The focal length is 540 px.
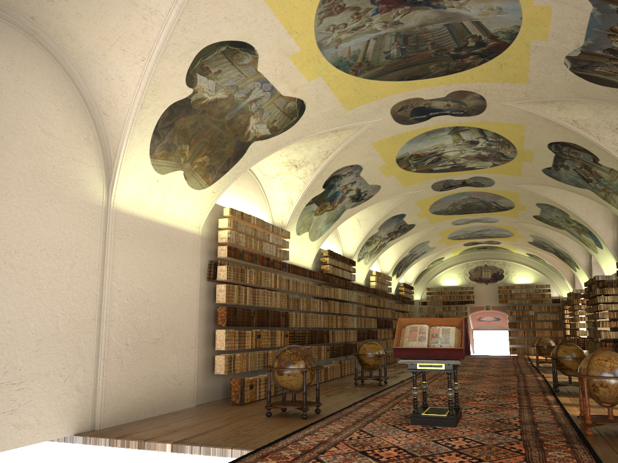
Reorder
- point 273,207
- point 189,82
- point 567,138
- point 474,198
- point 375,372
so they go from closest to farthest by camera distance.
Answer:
point 189,82
point 567,138
point 273,207
point 375,372
point 474,198

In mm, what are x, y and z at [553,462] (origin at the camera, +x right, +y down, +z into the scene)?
(3197, 2891, 7008)

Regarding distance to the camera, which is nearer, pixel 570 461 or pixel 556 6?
pixel 570 461

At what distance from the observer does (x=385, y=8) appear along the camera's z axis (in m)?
9.67

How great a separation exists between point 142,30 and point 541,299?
35441 millimetres

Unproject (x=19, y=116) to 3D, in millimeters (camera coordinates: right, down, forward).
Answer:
(-4550, -1972, 8395)

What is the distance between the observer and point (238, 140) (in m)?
12.4

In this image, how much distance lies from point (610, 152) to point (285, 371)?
9927mm

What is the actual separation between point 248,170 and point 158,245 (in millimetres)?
5195

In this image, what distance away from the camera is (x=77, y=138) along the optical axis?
375 inches

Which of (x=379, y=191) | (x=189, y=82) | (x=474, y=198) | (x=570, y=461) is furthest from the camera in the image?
(x=474, y=198)

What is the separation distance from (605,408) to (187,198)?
1056cm

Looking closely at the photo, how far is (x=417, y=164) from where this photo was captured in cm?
1851

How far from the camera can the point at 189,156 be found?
11.6 metres

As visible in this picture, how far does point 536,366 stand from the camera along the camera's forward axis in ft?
83.4

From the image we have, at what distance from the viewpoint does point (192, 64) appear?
9664 mm

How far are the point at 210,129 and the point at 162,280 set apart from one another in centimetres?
339

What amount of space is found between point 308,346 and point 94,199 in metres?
10.3

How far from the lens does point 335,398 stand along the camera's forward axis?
13.7 meters

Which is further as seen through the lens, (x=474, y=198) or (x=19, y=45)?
(x=474, y=198)

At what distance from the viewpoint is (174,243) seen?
39.4 ft

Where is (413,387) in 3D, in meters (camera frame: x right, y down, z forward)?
(1.94, 2.70, 9.93)

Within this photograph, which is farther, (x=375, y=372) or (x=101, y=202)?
(x=375, y=372)
